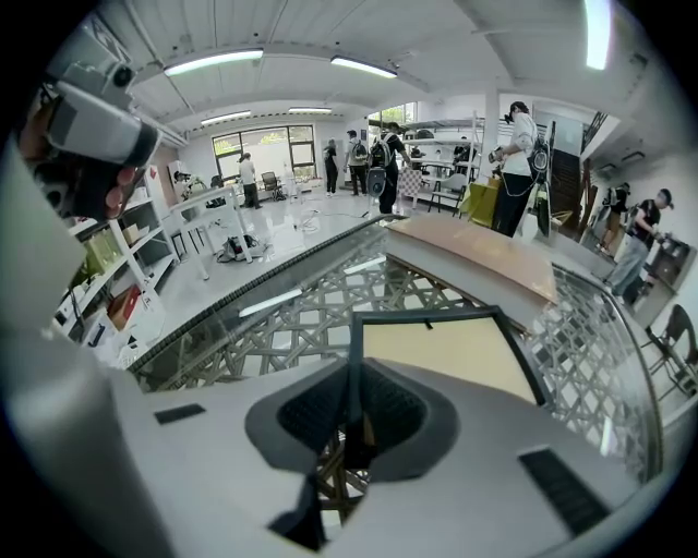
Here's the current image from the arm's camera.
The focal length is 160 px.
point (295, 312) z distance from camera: 17.7 cm
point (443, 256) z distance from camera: 17.8 cm
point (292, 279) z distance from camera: 21.8 cm
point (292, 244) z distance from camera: 187.6 cm
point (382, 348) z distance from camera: 12.3 cm
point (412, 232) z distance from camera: 20.6 cm
